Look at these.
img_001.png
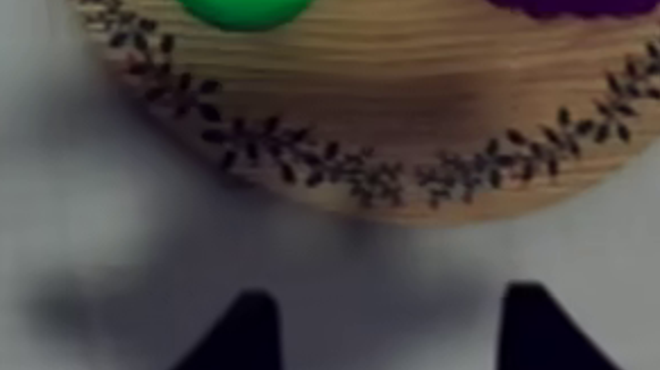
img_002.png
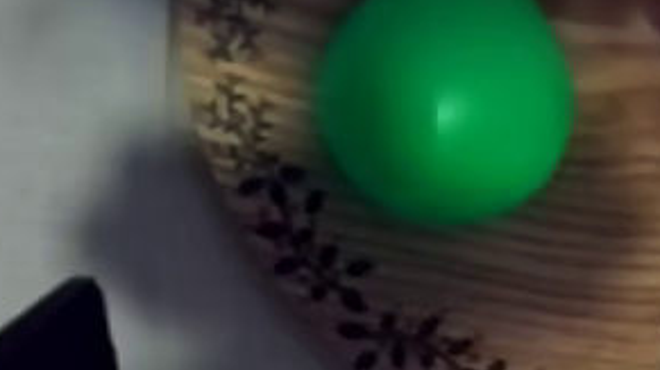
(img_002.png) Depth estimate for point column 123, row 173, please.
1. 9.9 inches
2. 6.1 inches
1.
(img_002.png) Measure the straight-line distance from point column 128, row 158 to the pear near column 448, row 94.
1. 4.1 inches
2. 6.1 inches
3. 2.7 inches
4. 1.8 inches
1.
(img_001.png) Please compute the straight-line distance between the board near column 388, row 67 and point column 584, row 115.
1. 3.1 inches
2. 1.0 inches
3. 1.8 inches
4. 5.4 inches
1.
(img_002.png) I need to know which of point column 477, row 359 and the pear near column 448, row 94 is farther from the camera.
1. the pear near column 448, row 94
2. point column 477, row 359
2.
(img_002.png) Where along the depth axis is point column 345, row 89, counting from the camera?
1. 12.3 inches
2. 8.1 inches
2.
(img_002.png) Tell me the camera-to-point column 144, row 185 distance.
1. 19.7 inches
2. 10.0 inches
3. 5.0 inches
2.
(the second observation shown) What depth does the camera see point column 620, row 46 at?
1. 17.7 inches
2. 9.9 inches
2.
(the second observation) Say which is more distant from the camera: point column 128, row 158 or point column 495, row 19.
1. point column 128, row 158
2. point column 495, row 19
1.
